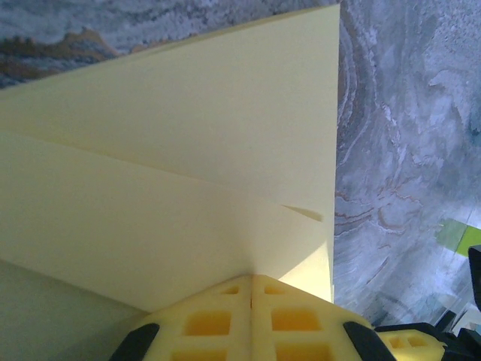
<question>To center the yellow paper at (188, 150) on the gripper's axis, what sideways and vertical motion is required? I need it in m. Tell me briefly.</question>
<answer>Shift it 0.013 m to the left and 0.050 m up.</answer>
